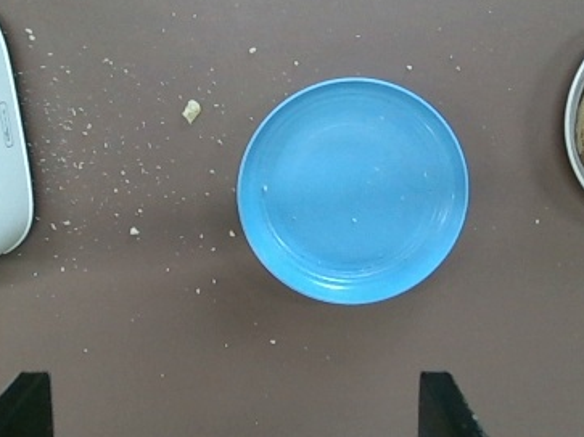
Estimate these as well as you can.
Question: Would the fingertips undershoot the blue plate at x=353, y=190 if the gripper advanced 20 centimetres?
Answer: yes

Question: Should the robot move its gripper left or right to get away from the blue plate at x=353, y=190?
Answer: left

